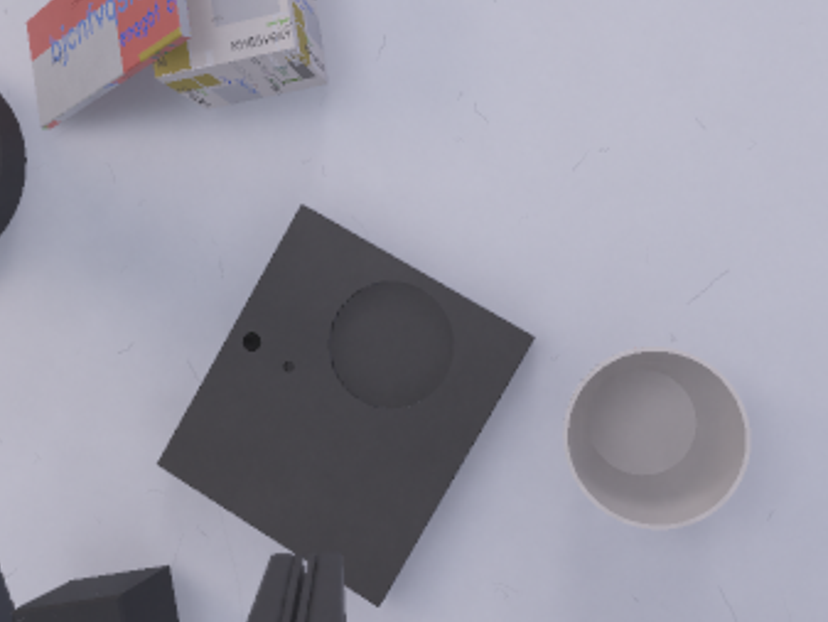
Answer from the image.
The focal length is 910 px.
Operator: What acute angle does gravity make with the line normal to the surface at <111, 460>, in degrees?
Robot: 0
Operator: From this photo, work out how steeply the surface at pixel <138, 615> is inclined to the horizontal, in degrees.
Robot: 90
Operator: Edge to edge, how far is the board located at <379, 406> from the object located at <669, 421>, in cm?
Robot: 2.5
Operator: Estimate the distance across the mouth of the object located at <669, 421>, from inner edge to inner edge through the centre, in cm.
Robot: 5.5
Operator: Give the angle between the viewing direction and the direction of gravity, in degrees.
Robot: 9
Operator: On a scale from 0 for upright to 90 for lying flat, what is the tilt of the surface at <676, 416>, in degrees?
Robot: 90
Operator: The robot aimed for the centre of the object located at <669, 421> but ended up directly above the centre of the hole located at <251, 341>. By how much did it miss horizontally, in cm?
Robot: 15.1
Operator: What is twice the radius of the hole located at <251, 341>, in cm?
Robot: 0.8
